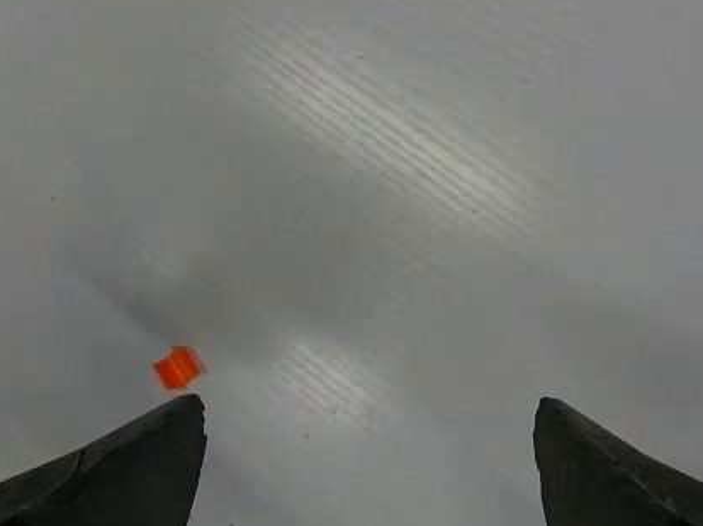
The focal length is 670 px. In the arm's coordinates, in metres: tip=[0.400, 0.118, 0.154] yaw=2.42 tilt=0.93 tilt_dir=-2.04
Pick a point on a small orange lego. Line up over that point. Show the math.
Small orange lego: pixel (182, 365)
Where the gripper would land: (486, 376)
Error right in the picture ~ -0.148 m
Error up in the picture ~ 0.002 m
Picture right, in the arm's axes = (cos(yaw), sin(yaw)) = (cos(2.42), sin(2.42)) = (-0.751, 0.661)
Picture up, in the arm's axes = (-sin(yaw), cos(yaw)) = (-0.661, -0.751)
Move = error right * picture right + error up * picture up = -0.148 * (-0.751, 0.661) + 0.002 * (-0.661, -0.751) = (0.110, -0.099) m
Goal = tip + move = (0.400, 0.118) + (0.110, -0.099) = (0.510, 0.019) m
Distance to move = sqrt(0.110**2 + (-0.099)**2) = 0.148 m
Lined up before moving (within 0.02 m)? 0.148 >= 0.02, so no
